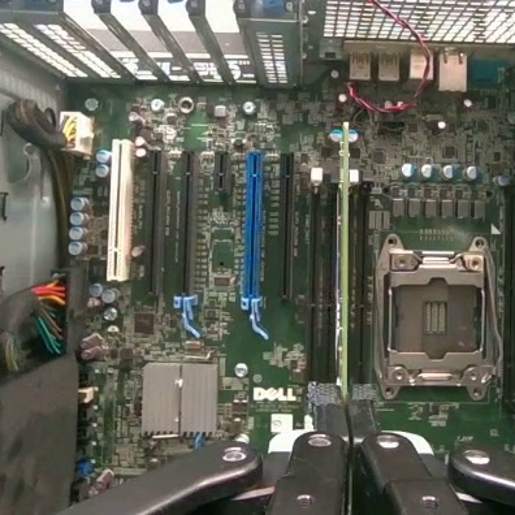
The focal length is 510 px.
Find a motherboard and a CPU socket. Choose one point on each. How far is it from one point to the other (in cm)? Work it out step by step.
Motherboard: pixel (212, 325), depth ≈ 32.0 cm
CPU socket: pixel (436, 316), depth ≈ 32.2 cm
Gap in the image plane ≈ 14.0 cm
Depth gap = 32.2 − 32.0 = 0.2 cm
Distance = √(gap in the image plane² + depth gap²) = √(14.0² + 0.2²) = 14.0 cm
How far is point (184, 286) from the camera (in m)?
0.32
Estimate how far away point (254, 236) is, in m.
0.32
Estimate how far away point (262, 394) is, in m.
0.32
